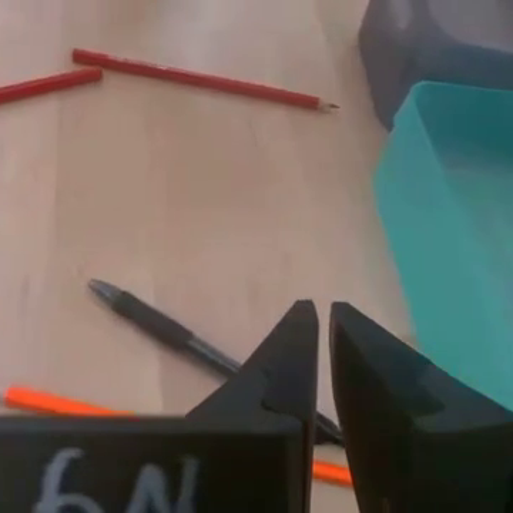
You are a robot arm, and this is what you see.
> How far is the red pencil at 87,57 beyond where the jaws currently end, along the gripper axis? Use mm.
About 214 mm, forward only.
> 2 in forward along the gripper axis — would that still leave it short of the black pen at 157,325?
yes
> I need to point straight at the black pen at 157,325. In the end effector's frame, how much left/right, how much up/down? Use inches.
It's 2.6 in left and 2.0 in down in the gripper's frame.
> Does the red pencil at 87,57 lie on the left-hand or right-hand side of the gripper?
My answer: left.
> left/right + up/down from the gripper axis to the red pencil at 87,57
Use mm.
It's 128 mm left and 69 mm up.
